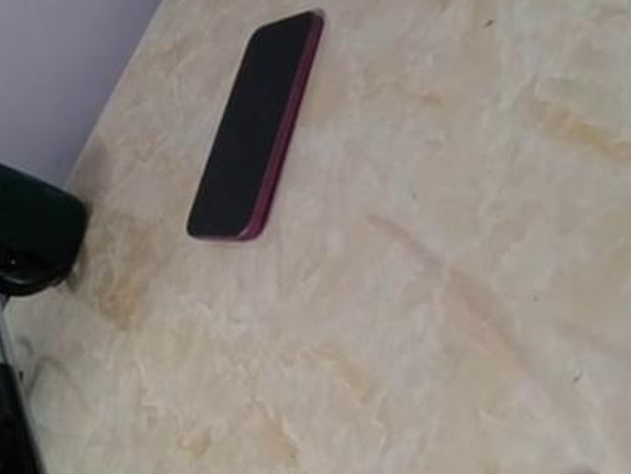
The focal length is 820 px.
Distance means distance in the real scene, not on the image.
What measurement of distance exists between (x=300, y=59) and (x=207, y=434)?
22.0 cm

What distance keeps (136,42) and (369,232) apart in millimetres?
459

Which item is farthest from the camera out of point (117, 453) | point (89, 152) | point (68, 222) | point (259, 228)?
point (89, 152)

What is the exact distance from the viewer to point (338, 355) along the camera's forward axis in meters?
0.378

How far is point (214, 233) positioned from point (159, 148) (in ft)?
0.503

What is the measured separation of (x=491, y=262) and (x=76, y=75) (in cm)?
54.3

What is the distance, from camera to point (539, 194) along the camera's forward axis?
0.317 metres

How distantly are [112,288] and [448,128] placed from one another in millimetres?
317

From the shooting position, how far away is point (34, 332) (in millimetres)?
689

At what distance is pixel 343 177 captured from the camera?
1.380 feet

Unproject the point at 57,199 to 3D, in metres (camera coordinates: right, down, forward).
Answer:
(-0.213, -0.030, 0.664)

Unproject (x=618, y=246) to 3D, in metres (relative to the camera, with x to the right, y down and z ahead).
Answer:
(0.107, 0.004, 0.282)

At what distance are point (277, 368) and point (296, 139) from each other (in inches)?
5.23

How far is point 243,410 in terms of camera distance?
42.1cm

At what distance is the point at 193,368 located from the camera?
471 millimetres

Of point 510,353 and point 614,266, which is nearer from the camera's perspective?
point 614,266

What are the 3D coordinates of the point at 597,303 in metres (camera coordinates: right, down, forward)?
(0.099, 0.024, 0.281)

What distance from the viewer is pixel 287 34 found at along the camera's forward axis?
50.0 centimetres

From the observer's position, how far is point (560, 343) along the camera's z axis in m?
0.288

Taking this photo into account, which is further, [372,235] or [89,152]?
[89,152]

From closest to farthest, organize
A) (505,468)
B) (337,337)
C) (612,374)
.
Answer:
(612,374) → (505,468) → (337,337)

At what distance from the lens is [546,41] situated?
0.340 meters

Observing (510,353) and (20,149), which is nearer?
(510,353)
